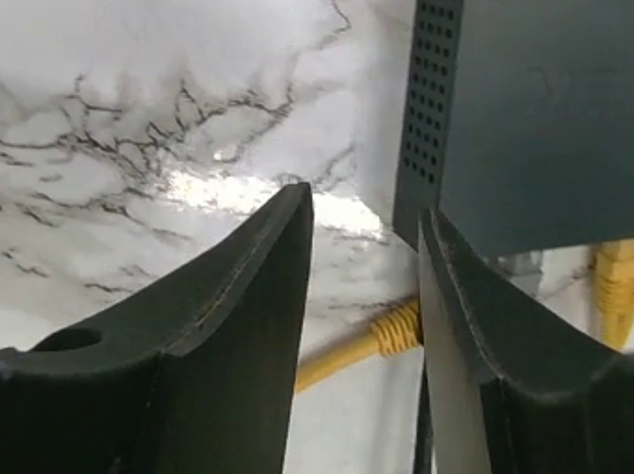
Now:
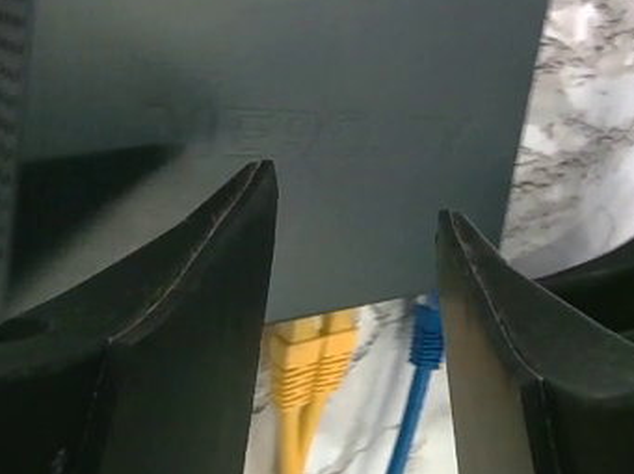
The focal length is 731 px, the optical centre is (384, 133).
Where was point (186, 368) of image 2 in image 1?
on the gripper
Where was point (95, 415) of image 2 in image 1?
on the gripper
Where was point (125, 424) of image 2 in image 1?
on the gripper
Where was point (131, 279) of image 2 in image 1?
on the gripper
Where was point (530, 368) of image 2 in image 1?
on the gripper
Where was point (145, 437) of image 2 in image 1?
on the gripper
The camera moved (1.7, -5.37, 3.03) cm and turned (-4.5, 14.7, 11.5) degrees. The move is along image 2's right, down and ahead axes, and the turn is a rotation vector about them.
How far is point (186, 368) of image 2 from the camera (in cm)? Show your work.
Match in image 1: it moves with the camera, so can't triangulate
Estimated depth ≈ 8.3 cm
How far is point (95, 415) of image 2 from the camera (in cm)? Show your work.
Match in image 1: it moves with the camera, so can't triangulate
Estimated depth ≈ 5.6 cm
